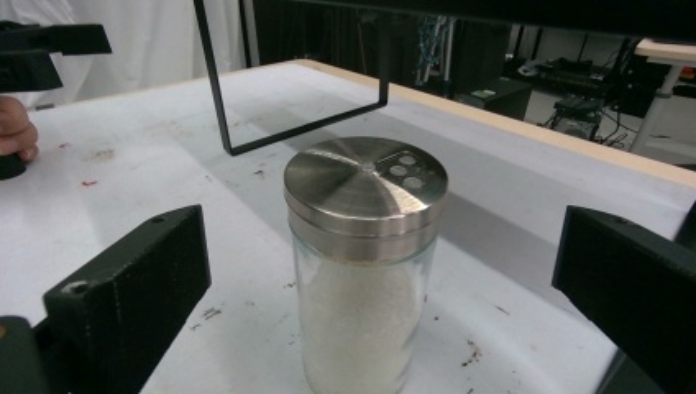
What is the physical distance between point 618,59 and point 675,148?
1248 mm

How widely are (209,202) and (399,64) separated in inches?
76.89

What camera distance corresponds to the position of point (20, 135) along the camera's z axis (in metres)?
0.29

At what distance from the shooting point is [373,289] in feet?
0.34

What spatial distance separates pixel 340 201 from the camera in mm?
93

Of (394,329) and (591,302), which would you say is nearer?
(591,302)

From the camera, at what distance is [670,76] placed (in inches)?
47.64

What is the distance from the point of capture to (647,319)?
68 millimetres

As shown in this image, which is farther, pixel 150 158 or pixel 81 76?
pixel 81 76

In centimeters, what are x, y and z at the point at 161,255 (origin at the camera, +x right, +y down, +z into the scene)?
(-3.8, 1.2, 7.2)

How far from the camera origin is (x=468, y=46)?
7.182ft

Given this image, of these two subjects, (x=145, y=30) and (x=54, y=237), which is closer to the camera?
(x=54, y=237)

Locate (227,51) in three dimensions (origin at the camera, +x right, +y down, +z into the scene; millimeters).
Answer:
(-585, -702, 1727)

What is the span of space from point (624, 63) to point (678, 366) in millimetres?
2858

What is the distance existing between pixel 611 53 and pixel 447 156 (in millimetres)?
2982

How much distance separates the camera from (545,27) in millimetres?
107

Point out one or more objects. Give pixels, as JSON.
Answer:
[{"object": "glass shaker", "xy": [366, 271]}]

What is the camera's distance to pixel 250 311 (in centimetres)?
18.6
